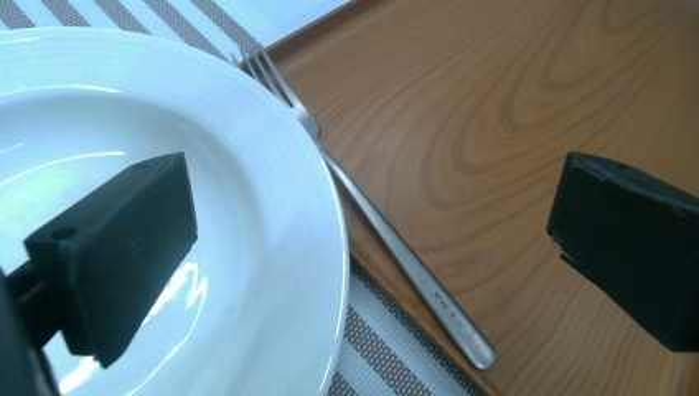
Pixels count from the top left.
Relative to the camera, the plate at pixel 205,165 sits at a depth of 15.9 cm.
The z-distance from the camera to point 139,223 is 6.7 cm.
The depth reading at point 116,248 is 6.1 cm.
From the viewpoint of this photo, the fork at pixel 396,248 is 16.4 cm away.
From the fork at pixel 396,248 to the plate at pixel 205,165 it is 9.4 cm.
